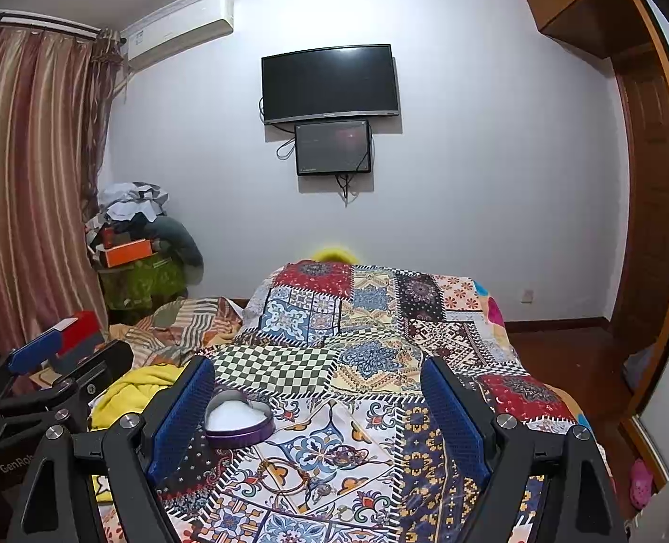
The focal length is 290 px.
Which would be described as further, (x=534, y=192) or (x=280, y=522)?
(x=534, y=192)

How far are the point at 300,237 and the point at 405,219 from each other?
1.976 ft

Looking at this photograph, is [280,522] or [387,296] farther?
[387,296]

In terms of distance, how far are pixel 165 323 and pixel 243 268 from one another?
751mm

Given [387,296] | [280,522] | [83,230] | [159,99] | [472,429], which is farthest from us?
[159,99]

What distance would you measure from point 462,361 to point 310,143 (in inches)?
49.96

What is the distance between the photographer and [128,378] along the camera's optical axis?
1.582ft

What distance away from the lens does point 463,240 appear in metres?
1.551

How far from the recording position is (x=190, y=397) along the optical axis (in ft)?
0.270

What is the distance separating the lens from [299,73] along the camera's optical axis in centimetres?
133.2

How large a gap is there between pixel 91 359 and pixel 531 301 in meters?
2.062

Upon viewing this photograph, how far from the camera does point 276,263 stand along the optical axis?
5.691ft

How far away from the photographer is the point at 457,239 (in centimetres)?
155.6

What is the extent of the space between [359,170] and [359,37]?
0.833m

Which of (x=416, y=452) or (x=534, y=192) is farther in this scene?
(x=534, y=192)

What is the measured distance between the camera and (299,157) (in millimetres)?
1465

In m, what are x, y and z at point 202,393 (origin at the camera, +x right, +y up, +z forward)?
(-0.048, -0.045, 0.093)

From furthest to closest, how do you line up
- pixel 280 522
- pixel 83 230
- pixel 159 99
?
pixel 159 99
pixel 83 230
pixel 280 522

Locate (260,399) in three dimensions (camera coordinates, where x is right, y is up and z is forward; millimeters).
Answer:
(-117, -205, 429)

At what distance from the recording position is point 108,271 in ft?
4.391

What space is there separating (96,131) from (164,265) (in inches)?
47.65

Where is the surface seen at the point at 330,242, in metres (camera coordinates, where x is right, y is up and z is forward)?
(-0.022, 0.164, 1.659)

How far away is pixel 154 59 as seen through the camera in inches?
54.84
